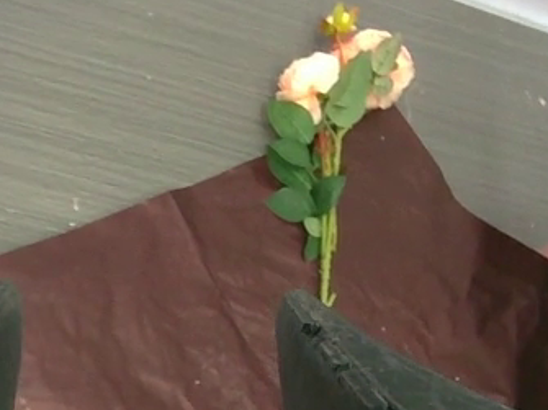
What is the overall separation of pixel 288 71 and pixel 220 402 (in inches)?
11.71

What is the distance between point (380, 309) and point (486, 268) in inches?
4.25

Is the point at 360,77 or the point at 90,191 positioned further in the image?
the point at 360,77

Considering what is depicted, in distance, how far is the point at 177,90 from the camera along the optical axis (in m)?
0.624

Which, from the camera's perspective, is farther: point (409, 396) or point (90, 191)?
point (90, 191)

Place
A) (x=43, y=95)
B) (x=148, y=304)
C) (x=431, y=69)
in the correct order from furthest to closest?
(x=431, y=69) > (x=43, y=95) > (x=148, y=304)

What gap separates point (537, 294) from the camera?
0.599m

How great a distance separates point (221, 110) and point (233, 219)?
0.356ft

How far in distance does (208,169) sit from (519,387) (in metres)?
0.299

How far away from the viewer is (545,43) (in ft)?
2.821

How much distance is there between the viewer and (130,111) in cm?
59.3

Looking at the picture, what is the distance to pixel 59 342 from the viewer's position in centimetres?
47.1

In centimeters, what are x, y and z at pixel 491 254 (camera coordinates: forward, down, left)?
(65.3, 4.3, -18.5)

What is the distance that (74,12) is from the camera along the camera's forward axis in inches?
24.20

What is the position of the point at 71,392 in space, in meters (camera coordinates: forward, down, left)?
(0.461, 0.128, 0.137)

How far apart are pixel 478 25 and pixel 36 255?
569 millimetres

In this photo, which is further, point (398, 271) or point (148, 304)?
point (398, 271)

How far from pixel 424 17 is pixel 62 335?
533 millimetres

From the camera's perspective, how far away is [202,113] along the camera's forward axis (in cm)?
62.4

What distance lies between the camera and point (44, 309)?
0.473 metres

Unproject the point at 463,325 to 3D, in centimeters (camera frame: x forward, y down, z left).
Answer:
(62.3, 10.2, -15.5)

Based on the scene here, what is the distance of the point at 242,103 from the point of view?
648 millimetres

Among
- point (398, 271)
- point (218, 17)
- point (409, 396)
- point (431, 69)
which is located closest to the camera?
point (409, 396)
